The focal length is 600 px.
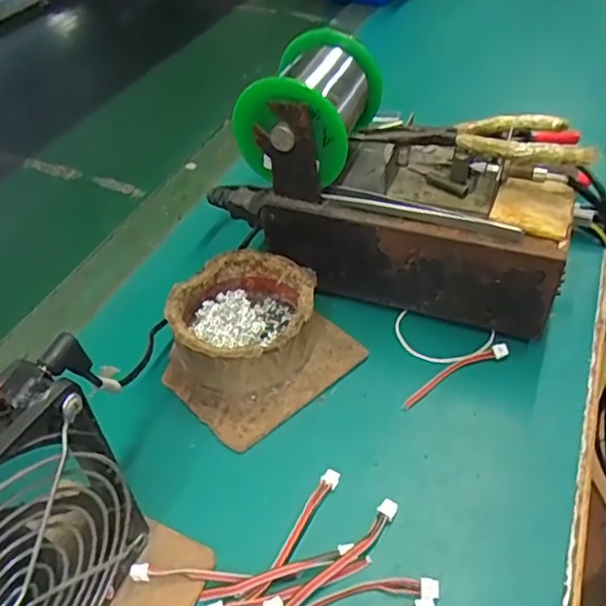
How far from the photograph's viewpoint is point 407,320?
384 mm

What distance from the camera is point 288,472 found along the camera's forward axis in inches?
12.25

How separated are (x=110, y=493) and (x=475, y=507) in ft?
0.57

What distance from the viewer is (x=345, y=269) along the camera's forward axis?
38.0cm

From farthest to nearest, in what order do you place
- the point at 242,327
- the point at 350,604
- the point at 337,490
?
1. the point at 242,327
2. the point at 337,490
3. the point at 350,604

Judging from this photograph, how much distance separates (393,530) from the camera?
0.29 metres

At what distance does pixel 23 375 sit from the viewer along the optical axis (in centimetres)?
19.9

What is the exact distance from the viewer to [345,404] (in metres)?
0.34

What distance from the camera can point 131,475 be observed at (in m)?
0.31

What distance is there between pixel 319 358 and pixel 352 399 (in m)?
0.03

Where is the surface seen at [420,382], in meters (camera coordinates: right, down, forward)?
(0.069, 0.046, 0.353)

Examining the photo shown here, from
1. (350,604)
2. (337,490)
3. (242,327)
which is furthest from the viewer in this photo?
(242,327)

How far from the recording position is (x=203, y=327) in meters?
0.37

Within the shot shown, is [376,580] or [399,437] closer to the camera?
[376,580]

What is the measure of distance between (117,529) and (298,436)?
106 millimetres

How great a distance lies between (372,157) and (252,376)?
163 mm

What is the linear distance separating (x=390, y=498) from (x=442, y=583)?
0.145 ft

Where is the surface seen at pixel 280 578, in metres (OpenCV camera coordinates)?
(-0.010, 0.124, 0.270)

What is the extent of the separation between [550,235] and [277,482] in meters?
0.20

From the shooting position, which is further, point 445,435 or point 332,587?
point 445,435

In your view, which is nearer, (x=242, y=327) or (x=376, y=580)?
(x=376, y=580)

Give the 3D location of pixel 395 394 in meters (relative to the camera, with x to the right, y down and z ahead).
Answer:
(0.053, 0.053, 0.347)

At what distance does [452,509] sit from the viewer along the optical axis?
294 millimetres
